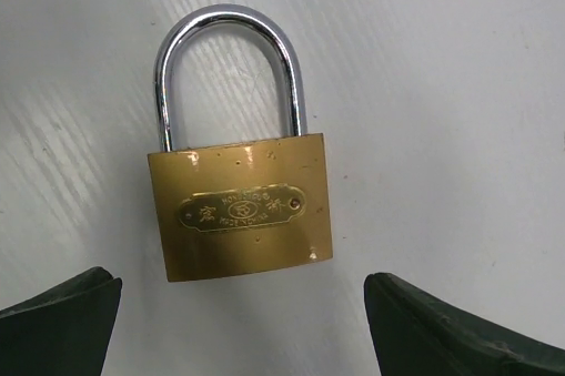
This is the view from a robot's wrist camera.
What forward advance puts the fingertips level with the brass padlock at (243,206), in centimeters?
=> Around 2.8 centimeters forward.
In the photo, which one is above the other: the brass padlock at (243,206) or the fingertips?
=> The brass padlock at (243,206) appears above the fingertips in the photo.
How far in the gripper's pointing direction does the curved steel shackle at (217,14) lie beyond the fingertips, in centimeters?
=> Looks like 8.0 centimeters.
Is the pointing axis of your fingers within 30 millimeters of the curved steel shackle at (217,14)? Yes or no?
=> No
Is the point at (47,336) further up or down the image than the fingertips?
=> In the image, the point at (47,336) appears further down.
